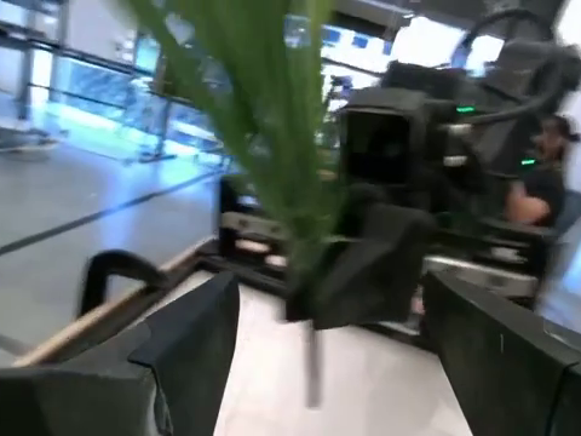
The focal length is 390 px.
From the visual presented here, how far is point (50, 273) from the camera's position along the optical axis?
6.023ft

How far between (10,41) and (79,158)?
101.9cm

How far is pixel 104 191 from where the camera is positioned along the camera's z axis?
9.824 feet

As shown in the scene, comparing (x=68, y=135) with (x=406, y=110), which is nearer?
(x=406, y=110)

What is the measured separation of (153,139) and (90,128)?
2.060 ft

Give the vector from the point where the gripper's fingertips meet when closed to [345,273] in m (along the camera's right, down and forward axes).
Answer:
(0.010, 0.001, 0.042)

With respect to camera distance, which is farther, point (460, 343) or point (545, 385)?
point (460, 343)

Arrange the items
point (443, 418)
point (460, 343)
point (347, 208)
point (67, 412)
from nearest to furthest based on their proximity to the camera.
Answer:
point (67, 412) → point (460, 343) → point (347, 208) → point (443, 418)

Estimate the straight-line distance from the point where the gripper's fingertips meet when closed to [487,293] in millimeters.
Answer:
39

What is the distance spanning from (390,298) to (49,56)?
460.1 cm

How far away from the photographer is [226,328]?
94 mm

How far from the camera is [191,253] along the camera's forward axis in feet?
1.89

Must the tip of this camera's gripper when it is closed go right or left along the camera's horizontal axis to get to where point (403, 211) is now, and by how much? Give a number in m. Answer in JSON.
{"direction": "right", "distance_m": 0.041}

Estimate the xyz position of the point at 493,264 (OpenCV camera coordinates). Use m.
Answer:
(0.103, 0.024, 0.196)

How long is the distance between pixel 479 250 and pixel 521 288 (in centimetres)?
2.8

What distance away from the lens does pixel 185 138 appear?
430.2 centimetres

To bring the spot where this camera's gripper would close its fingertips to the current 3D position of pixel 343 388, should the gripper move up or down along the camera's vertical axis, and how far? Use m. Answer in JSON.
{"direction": "down", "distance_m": 0.162}

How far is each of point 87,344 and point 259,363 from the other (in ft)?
0.55

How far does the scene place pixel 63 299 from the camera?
1684 millimetres

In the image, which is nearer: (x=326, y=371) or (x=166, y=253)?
(x=326, y=371)

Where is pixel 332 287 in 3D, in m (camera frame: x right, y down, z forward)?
(0.015, 0.026, 0.145)

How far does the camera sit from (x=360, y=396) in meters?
0.41

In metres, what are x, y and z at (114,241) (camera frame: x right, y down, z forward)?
(-1.033, 0.139, 2.306)

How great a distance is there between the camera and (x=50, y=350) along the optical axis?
1.084ft

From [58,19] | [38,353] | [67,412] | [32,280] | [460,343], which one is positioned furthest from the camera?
[58,19]

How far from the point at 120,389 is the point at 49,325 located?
1.78 metres

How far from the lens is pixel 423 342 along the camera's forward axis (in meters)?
0.55
